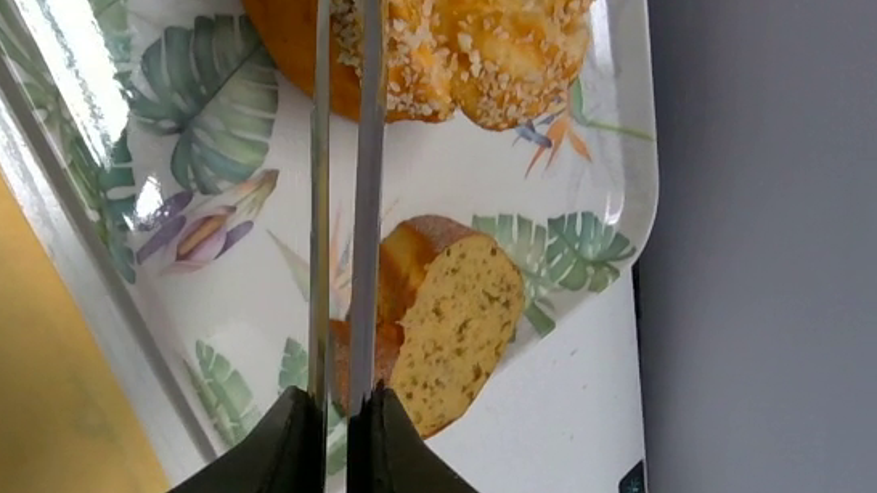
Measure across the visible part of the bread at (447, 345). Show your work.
True size ≈ 9.3 cm
Edges: (444, 425), (454, 222)
Size in the image = √((454 − 444)² + (425 − 222)²) = 203 px
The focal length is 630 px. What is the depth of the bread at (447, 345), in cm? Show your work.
Distance from the camera = focal length × true size / size in the image = 630 × 9.3 / 203 = 28.9 cm
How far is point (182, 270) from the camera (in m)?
0.234
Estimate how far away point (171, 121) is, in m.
0.218
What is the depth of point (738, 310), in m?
0.400
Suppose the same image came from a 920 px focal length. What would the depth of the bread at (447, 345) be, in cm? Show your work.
Distance from the camera = focal length × true size / size in the image = 920 × 9.3 / 203 = 42.1 cm
